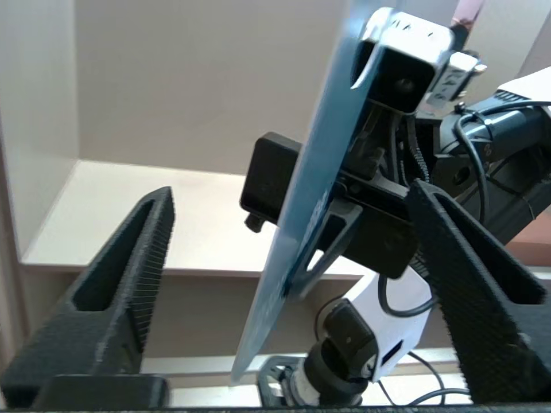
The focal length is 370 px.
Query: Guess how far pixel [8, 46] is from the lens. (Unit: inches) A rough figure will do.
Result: 20
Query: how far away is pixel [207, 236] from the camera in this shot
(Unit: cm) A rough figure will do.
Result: 81
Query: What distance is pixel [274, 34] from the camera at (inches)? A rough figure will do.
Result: 36
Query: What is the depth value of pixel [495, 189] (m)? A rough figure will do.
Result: 0.40
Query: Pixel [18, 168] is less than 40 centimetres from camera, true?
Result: No
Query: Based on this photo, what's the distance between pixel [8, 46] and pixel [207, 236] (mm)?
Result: 480
